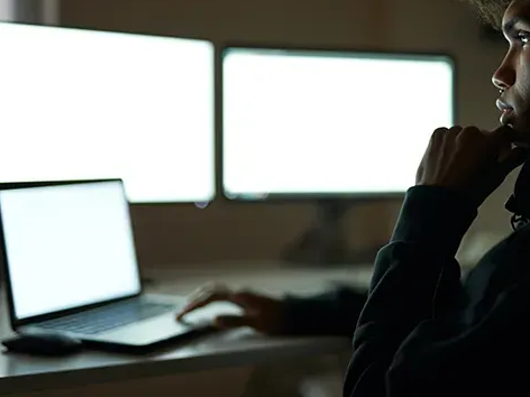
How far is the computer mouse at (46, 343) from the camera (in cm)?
106.1
